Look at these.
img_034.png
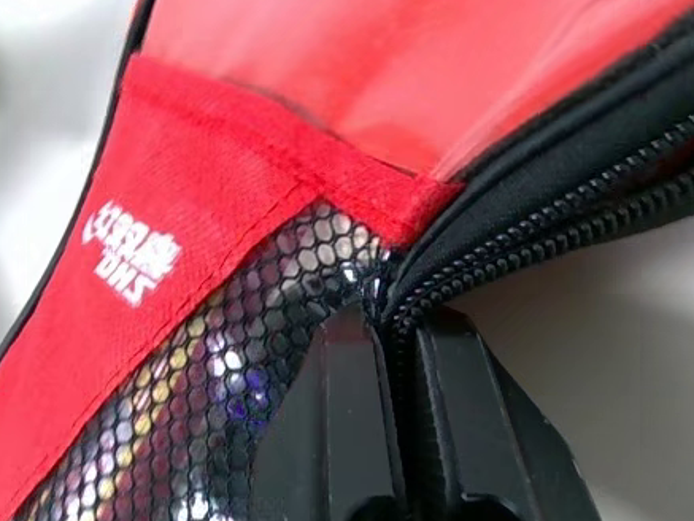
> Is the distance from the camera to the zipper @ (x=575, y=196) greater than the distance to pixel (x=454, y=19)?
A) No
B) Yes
A
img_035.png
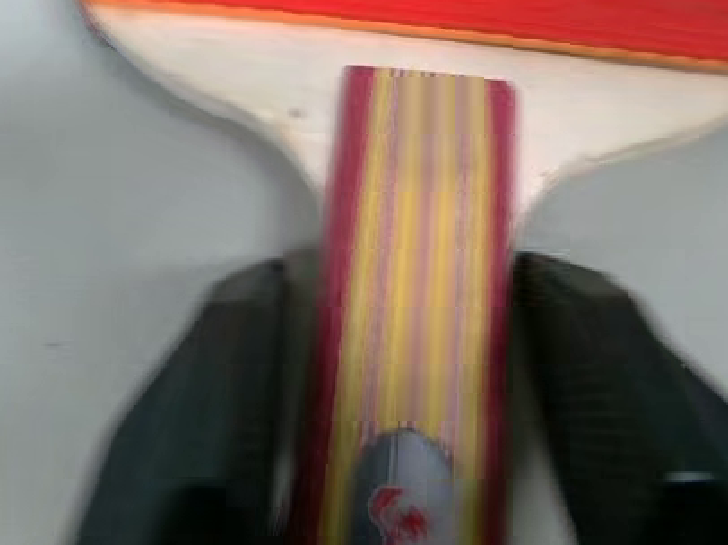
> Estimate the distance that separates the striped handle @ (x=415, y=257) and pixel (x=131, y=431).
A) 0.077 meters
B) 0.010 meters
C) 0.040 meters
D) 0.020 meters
C
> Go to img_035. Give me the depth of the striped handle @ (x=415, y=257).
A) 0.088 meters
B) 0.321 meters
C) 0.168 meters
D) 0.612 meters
A
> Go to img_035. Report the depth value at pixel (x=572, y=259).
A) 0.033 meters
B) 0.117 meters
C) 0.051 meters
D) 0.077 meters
B
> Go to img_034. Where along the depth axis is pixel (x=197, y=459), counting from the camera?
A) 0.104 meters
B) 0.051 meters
A
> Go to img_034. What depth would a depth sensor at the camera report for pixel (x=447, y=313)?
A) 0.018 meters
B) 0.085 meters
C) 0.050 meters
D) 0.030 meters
B
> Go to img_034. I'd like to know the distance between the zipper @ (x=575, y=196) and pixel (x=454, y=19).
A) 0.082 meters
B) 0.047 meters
B
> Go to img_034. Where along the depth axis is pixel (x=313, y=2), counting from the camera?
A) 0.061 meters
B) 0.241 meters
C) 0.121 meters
C
